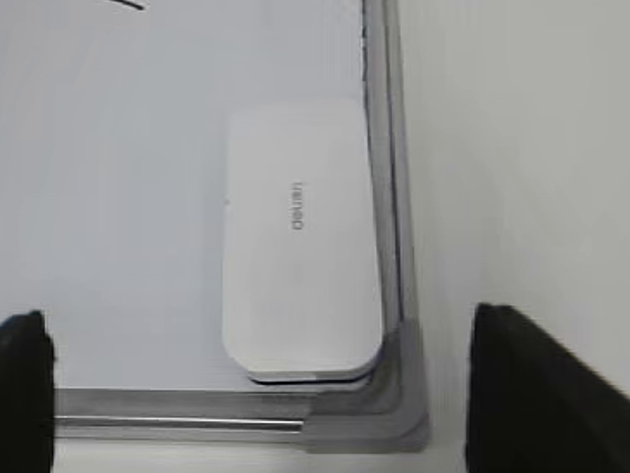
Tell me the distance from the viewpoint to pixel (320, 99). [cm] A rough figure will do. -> 40 cm
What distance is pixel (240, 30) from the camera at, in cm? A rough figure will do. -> 44 cm
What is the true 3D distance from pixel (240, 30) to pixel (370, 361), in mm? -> 210 mm
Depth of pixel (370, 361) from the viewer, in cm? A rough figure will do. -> 31 cm
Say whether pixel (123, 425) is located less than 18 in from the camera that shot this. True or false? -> true
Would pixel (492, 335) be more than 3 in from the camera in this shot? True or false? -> true
